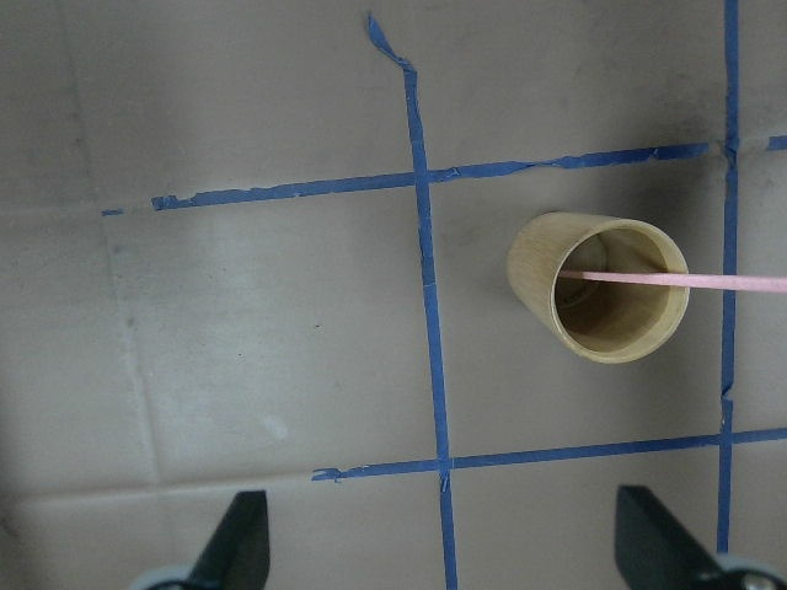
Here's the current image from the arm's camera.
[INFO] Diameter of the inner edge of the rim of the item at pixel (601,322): 2.9 inches
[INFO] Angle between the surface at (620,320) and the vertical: 1°
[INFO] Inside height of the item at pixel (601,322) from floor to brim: 4.6 inches
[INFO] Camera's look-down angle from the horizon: 78°
